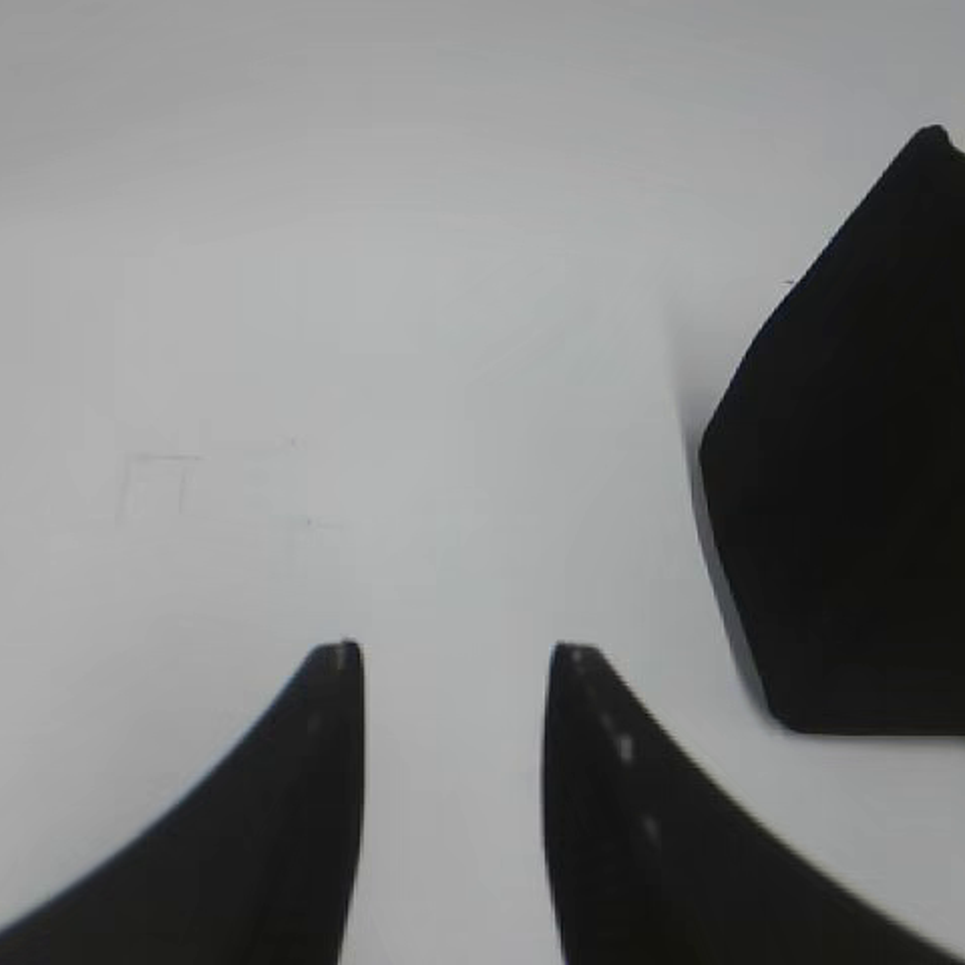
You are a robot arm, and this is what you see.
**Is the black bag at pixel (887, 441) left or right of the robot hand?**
I'd say right.

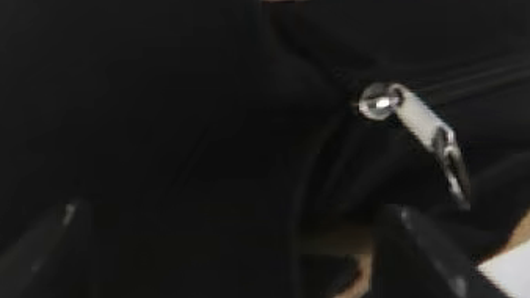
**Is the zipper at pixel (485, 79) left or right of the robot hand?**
I'd say right.

